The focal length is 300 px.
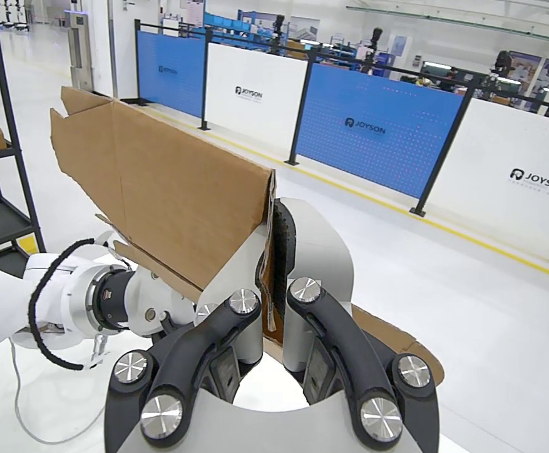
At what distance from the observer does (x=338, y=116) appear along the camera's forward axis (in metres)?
2.676

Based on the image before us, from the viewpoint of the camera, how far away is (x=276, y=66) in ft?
9.191

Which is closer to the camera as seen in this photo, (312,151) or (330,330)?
(330,330)

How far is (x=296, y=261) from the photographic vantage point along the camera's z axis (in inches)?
3.95

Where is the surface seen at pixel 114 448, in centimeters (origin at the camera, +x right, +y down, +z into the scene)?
(-3.3, 4.6, 6.2)

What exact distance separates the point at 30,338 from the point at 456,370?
5.293 ft

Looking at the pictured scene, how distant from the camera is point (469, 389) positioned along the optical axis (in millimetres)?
1287

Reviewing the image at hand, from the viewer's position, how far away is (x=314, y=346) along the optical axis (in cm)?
8.4

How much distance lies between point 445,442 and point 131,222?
1.782 ft

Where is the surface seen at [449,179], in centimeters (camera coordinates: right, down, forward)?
(141.4, -37.3, 240.9)

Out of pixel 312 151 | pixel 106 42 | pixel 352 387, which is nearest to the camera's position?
pixel 352 387

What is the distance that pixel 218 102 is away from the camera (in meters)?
3.310

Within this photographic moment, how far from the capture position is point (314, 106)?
2754mm

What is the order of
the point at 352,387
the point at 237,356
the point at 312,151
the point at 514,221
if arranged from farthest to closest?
the point at 312,151
the point at 514,221
the point at 237,356
the point at 352,387

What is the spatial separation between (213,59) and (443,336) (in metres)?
3.253

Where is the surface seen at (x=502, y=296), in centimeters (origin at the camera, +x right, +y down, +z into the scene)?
(145.4, 46.7, 186.3)

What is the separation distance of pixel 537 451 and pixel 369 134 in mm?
2282

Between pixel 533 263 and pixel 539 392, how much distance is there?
1358 mm

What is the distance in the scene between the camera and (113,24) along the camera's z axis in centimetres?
351.4

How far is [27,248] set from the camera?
154.9 centimetres

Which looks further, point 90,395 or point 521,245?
point 521,245

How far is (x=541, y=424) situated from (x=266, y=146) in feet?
9.713

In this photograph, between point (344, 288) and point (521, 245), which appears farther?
point (521, 245)
